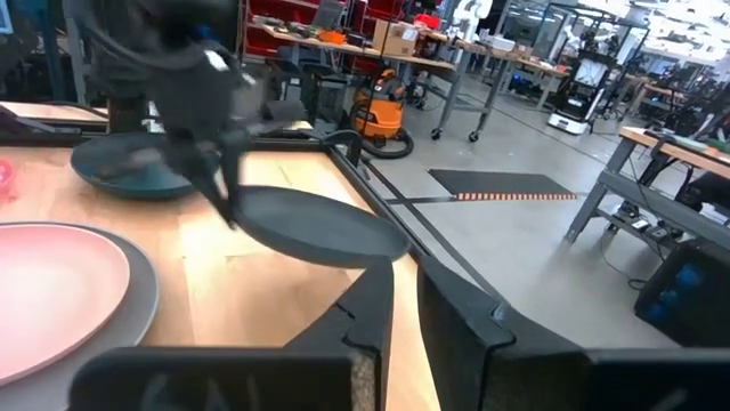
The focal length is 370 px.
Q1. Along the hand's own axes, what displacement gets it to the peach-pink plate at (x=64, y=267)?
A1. left by 313 mm; down by 130 mm; forward by 225 mm

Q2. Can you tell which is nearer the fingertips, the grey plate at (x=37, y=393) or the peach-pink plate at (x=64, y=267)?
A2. the grey plate

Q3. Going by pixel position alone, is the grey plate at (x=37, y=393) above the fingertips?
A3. no

